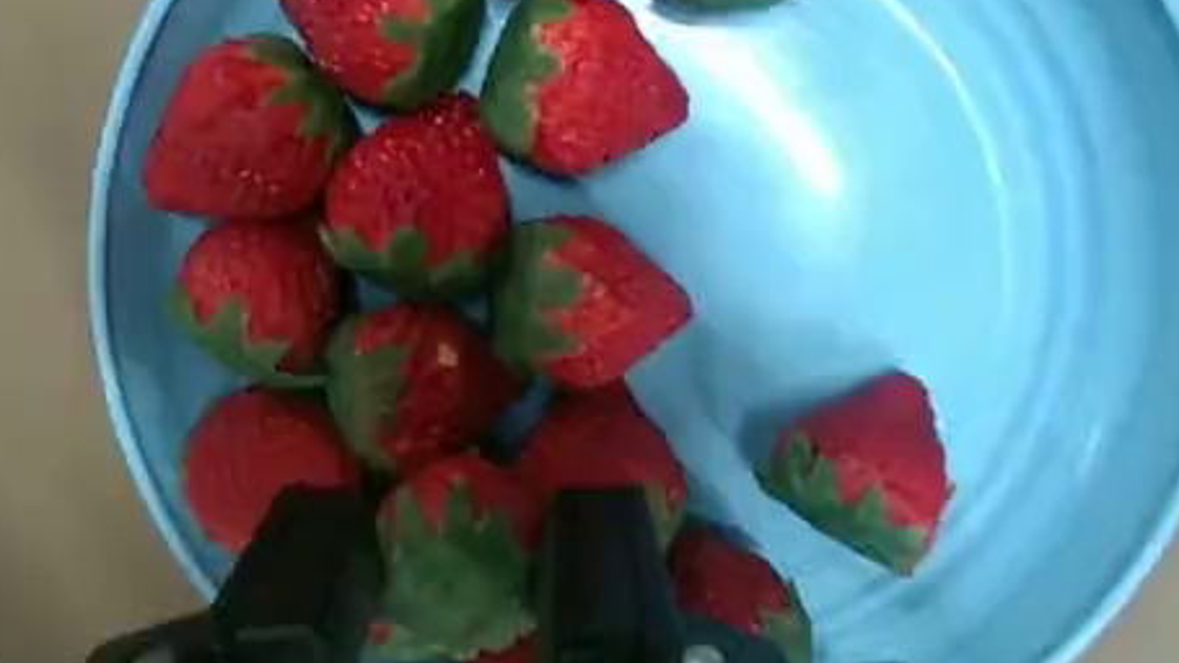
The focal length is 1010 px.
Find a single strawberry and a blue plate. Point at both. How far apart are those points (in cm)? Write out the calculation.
Single strawberry: at (864, 472), depth ~ 16.9 cm
Blue plate: at (988, 185), depth ~ 18.5 cm
Offset in the image plane ~ 5.7 cm
Depth offset = 18.5 - 16.9 = 1.6 cm
Total distance = sqrt(offset in the image plane**2 + depth offset**2) = sqrt(5.7**2 + 1.6**2) = 5.9 cm
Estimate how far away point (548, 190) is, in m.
0.188
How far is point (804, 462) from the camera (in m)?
0.174
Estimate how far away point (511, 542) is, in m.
0.155
